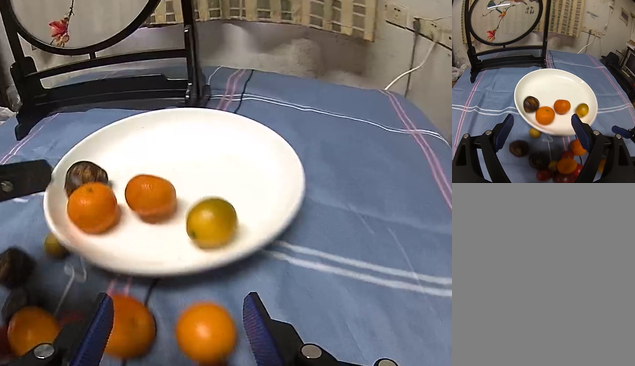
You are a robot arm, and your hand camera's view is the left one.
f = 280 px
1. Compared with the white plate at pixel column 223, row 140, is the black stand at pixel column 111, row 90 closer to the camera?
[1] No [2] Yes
[1] No
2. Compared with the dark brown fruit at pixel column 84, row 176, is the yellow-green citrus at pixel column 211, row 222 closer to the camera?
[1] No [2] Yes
[2] Yes
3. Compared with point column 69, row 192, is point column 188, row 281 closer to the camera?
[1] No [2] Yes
[2] Yes
